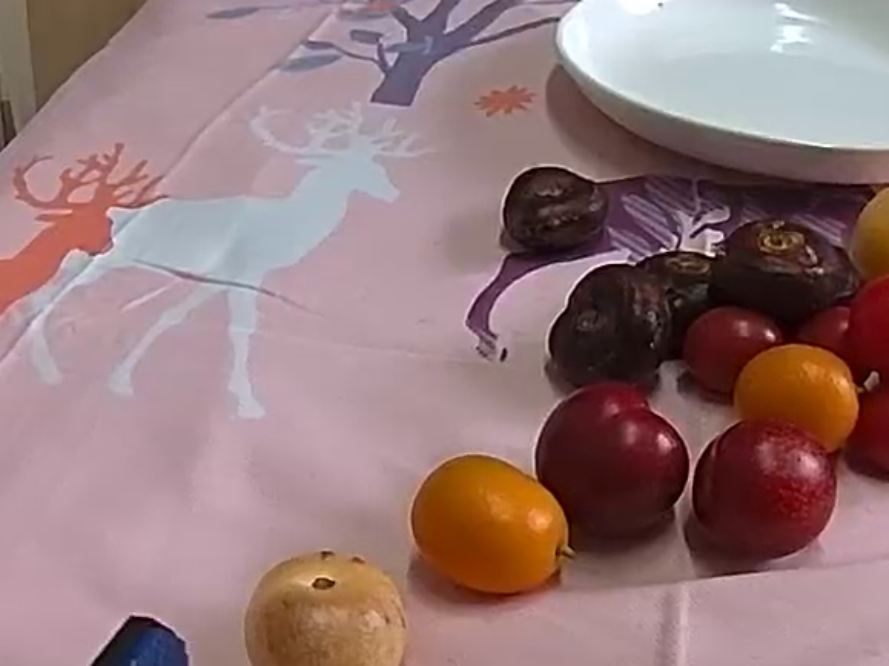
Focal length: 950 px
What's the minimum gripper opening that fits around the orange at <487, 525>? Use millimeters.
~40 millimeters
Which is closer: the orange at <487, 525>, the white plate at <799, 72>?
the orange
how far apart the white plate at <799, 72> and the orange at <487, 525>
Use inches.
~14.6 inches
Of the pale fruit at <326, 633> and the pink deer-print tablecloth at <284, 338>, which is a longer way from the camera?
the pink deer-print tablecloth
